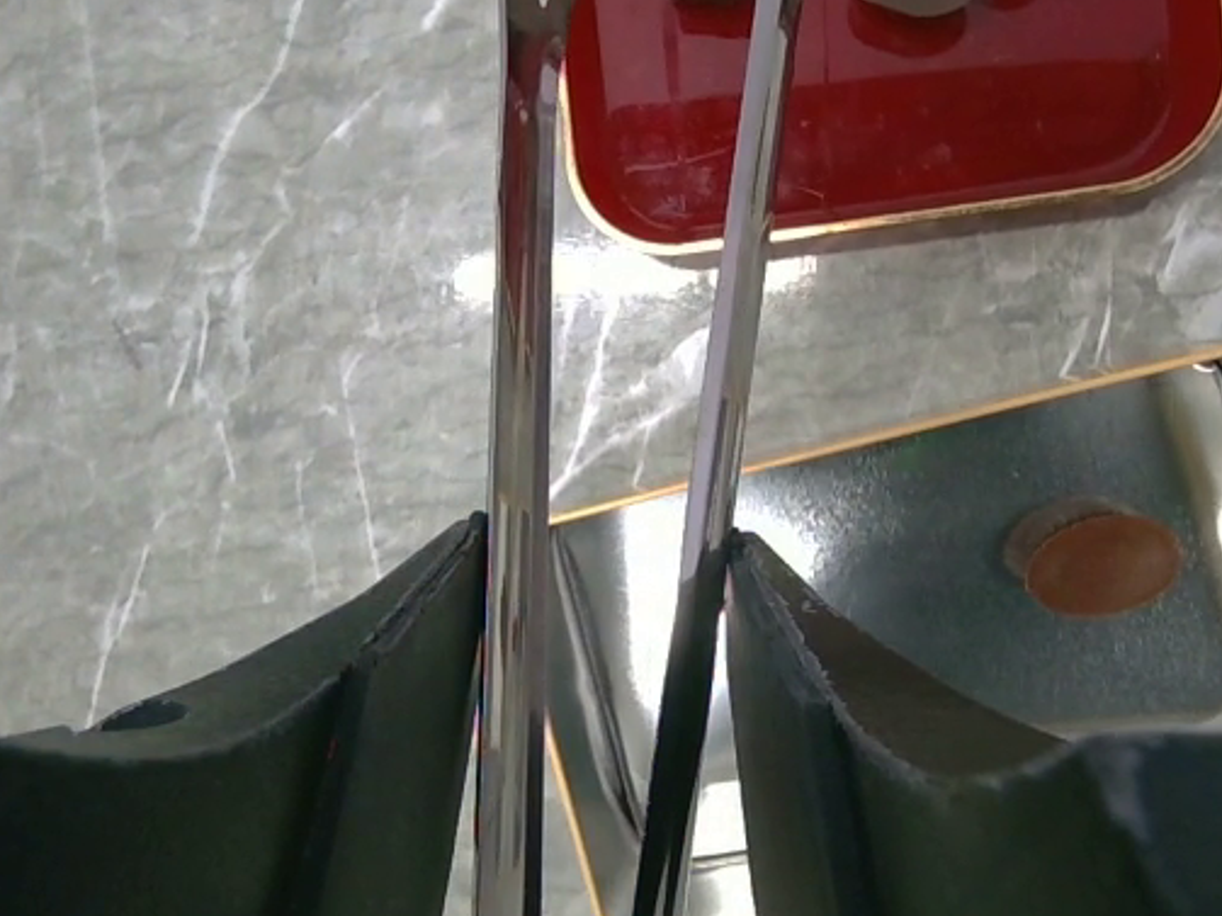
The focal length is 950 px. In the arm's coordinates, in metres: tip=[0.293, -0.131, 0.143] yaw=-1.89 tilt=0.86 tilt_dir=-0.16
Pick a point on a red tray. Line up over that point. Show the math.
Red tray: pixel (1082, 76)
Where the gripper would land: (710, 479)
Gap right in the picture ≈ 0.098 m
Gap up in the picture ≈ 0.110 m
Picture right, in the arm's axes = (cos(yaw), sin(yaw)) = (cos(-1.89), sin(-1.89)) = (-0.314, -0.949)
Picture up, in the arm's axes = (-sin(yaw), cos(yaw)) = (0.949, -0.314)
Move = gap right * picture right + gap up * picture up = 0.098 * (-0.314, -0.949) + 0.110 * (0.949, -0.314) = (0.074, -0.128) m
New position = tip + move = (0.293, -0.131) + (0.074, -0.128) = (0.367, -0.259) m
Length of the move = sqrt(0.074^2 + (-0.128)^2) = 0.148 m
Already lined up (within 0.02 m)? 0.148 >= 0.02, so no
